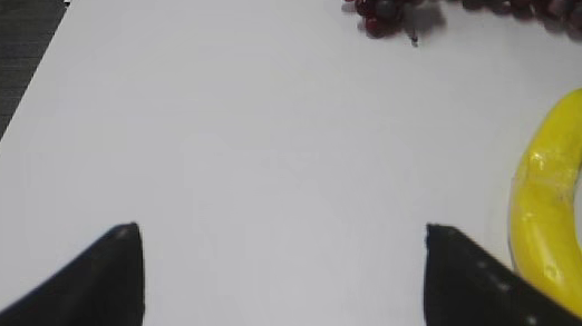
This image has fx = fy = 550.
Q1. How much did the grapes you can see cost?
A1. I can't tell from the photo.

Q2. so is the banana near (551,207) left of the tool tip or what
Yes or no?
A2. No

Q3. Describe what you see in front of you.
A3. I see a mostly empty white surface with dark red grapes along the top edge, a curved yellow banana at the right, and my two dark gripper fingers at the bottom.

